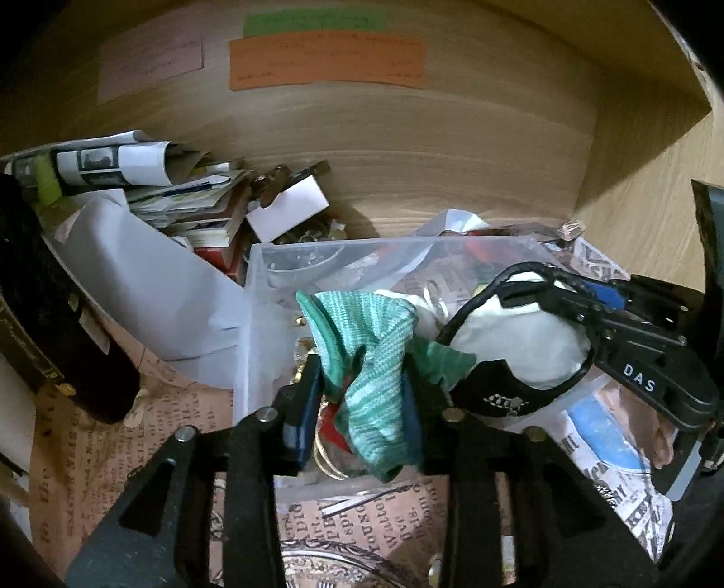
From the viewpoint of this photo, the spot at column 484, row 430 is 6.8 centimetres away.
The distance separating the spot at column 317, row 501 and the spot at column 341, row 207 is roughly 29.7 centimetres.
Depth comparison of the spot at column 509, row 367 and the spot at column 448, row 263: the farther is the spot at column 448, row 263.
From the viewpoint of this photo, the spot at column 341, row 207 is 32.2 centimetres away.
The distance between the lens and the spot at column 333, row 256 is 20.1 centimetres.
The camera sees the spot at column 376, row 273 at a depth of 24.1 centimetres.
The camera sees the spot at column 317, row 501 at a depth of 12.7 centimetres.
The spot at column 333, row 256 lies at a distance from the spot at column 484, row 430 of about 15.9 centimetres.
